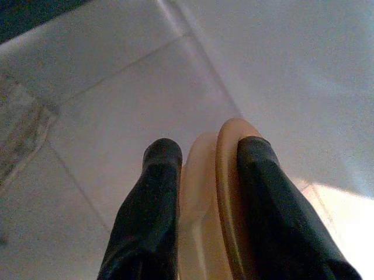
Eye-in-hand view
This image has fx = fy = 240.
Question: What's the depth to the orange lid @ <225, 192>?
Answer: The orange lid @ <225, 192> sits about 71 mm away.

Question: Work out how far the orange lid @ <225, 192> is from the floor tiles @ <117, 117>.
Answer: Roughly 667 mm in a straight line.

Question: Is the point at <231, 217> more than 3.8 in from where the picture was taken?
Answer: no

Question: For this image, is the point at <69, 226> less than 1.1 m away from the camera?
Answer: yes

